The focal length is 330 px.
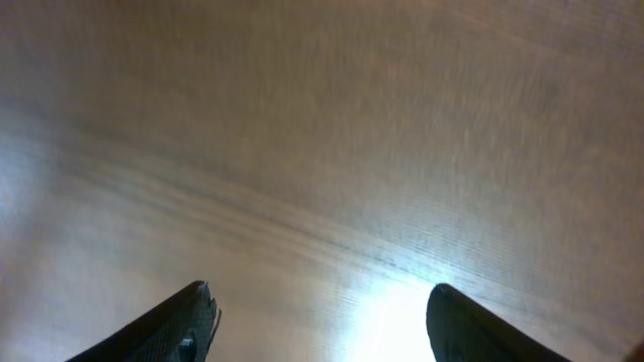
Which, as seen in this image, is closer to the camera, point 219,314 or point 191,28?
point 191,28

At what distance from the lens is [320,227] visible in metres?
0.234

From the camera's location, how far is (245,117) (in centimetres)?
21.4

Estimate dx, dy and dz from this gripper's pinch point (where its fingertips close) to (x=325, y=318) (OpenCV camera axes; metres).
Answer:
(0.005, 0.073, 0.160)

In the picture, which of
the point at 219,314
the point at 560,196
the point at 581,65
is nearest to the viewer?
the point at 581,65

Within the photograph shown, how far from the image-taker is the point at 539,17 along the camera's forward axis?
19.1cm

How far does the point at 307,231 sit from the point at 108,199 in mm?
145

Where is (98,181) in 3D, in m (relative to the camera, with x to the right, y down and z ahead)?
(-0.157, 0.001, 0.230)

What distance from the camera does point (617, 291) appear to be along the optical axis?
23.9 cm

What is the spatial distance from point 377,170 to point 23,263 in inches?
11.04

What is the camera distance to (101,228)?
9.46 inches

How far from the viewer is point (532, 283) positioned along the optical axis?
0.787 ft

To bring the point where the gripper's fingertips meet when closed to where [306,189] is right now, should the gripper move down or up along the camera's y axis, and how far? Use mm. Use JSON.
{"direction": "up", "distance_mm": 28}

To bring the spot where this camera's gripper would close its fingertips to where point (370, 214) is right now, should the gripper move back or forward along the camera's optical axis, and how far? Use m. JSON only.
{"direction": "forward", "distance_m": 0.135}

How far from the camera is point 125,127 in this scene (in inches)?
8.60

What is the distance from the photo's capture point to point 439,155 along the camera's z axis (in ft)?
0.709

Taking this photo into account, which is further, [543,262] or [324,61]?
[543,262]

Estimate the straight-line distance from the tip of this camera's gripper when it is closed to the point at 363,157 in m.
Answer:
0.137

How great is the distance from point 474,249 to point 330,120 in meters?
0.139

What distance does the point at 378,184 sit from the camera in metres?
0.223

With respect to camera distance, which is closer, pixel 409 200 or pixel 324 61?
pixel 324 61

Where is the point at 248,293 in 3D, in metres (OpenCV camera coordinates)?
(-0.055, 0.087, 0.251)

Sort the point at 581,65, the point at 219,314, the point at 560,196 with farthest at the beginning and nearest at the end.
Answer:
the point at 219,314 → the point at 560,196 → the point at 581,65

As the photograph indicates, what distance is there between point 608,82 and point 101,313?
398mm

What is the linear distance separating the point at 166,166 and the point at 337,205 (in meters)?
0.122

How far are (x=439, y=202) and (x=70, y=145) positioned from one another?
257 mm

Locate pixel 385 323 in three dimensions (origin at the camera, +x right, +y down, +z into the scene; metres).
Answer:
(0.052, 0.112, 0.254)
